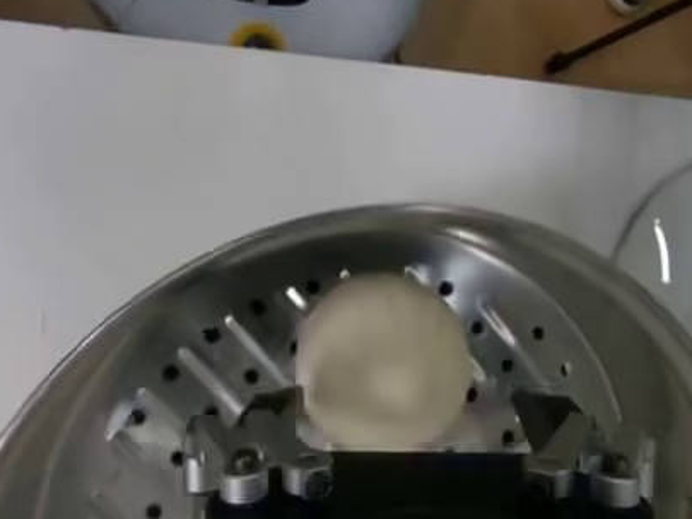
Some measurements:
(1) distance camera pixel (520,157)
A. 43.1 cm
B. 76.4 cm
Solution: A
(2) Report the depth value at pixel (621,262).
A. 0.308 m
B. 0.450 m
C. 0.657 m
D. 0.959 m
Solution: B
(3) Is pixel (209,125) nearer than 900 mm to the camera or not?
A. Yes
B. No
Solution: A
